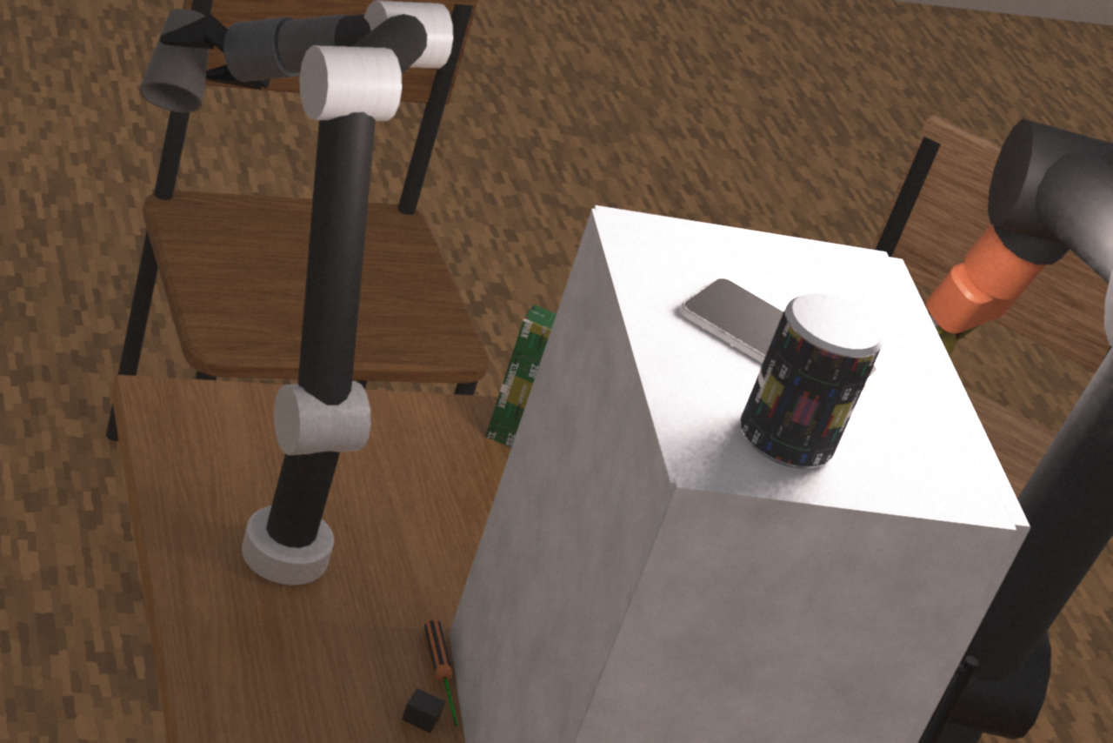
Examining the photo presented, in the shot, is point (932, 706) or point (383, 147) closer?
point (932, 706)

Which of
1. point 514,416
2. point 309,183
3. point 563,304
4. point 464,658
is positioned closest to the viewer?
point 563,304

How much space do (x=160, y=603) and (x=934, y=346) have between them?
74.7cm

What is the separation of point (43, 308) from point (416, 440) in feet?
5.070

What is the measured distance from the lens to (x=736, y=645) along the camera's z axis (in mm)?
1608

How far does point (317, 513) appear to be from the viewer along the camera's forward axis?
6.641 ft

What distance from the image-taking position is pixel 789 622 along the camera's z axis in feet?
5.252

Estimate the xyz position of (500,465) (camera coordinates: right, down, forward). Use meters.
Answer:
(-0.060, 0.099, 2.289)

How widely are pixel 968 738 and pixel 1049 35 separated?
13.881ft

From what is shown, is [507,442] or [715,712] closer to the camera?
[715,712]

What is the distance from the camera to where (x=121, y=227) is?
3895 millimetres

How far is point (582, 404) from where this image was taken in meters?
1.735

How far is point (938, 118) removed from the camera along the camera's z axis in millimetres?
3182

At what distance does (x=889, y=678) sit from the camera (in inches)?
65.10

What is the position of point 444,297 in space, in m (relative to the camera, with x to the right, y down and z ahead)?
(-0.164, -0.109, 3.156)

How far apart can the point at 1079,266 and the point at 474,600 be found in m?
1.507

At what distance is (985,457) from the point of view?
164.4cm
